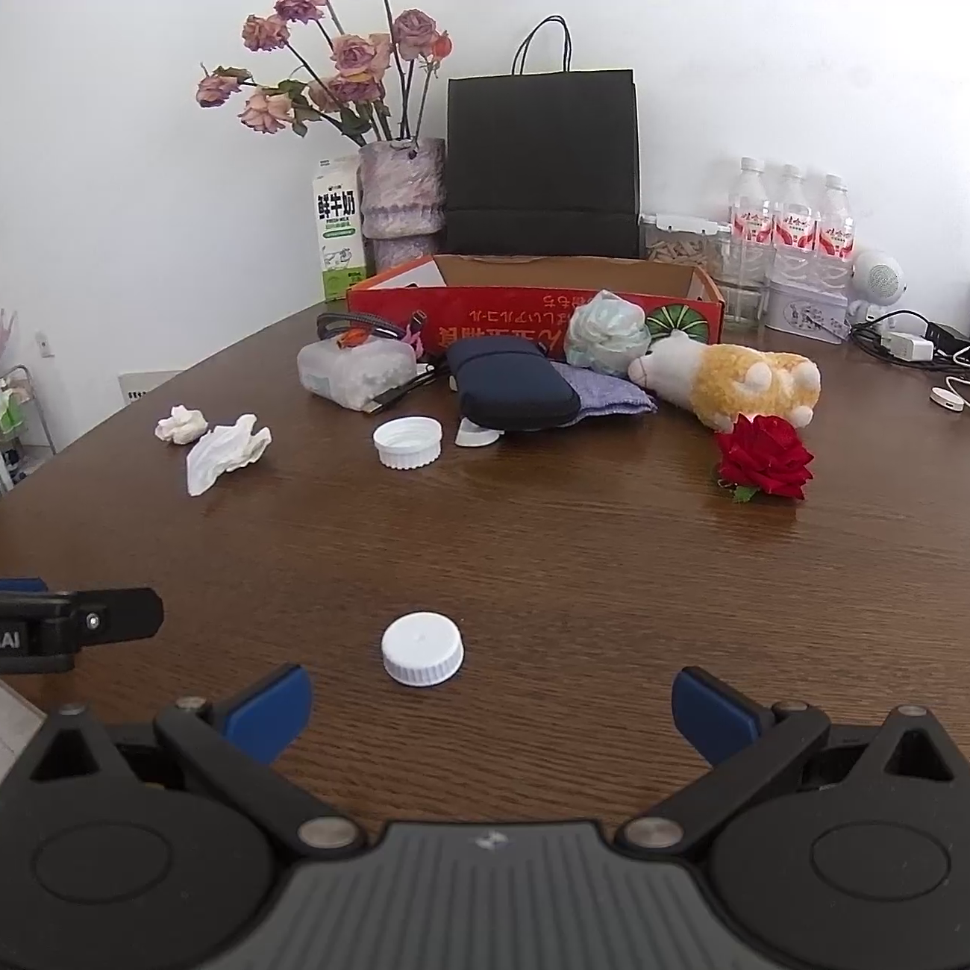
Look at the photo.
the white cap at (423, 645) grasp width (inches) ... 1.1
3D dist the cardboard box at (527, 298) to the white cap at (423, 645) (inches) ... 12.8
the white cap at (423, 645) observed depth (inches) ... 7.7
